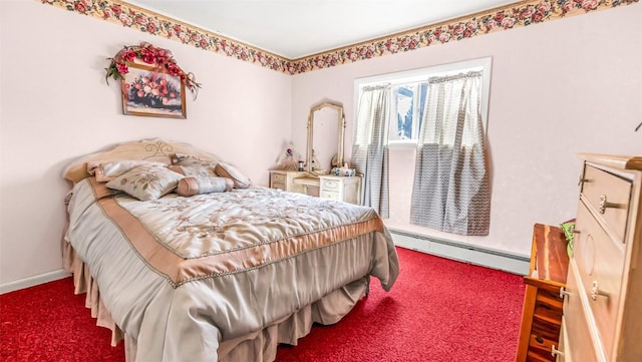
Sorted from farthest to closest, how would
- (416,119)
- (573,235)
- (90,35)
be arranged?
(416,119) > (90,35) > (573,235)

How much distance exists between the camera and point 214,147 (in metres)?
3.55

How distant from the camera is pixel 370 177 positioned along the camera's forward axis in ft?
11.8

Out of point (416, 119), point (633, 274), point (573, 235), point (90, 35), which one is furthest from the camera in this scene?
point (416, 119)

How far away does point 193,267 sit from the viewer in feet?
3.88

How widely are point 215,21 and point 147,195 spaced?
2.02 meters

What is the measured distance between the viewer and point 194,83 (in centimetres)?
329

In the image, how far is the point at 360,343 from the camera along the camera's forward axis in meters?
1.72

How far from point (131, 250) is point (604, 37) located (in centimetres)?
352

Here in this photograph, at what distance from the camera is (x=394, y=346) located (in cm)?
170

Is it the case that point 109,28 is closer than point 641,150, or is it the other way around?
point 641,150

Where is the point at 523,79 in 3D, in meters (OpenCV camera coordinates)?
(1.80, -0.90, 2.64)

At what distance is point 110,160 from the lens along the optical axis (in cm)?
264

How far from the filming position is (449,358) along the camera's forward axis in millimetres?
1620

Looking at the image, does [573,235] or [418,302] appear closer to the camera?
[573,235]

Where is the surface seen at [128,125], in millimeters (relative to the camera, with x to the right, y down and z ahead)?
(-1851, -532, 2865)

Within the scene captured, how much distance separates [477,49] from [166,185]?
3.08 m

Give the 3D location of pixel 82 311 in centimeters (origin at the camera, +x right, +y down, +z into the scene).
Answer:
(-161, 88, 201)

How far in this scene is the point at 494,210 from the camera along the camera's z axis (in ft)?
9.45

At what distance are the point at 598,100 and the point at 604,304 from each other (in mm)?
2510

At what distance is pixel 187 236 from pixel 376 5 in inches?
100

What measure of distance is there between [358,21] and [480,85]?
54.1 inches

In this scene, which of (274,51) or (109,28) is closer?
(109,28)
